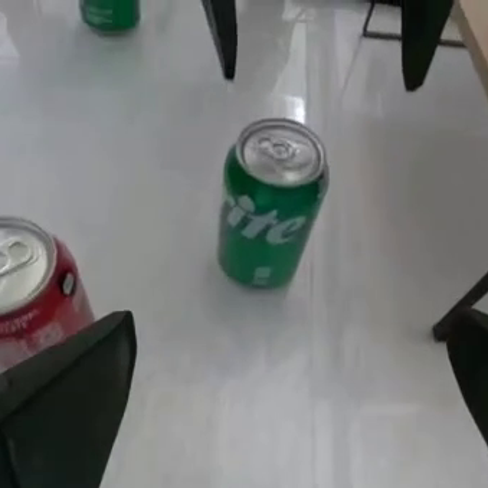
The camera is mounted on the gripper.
Does the green Sprite can have a width larger than 4 cm?
Yes.
Find the distance between the green Sprite can and the camera. Use cm. Leave out the unit.
27.4
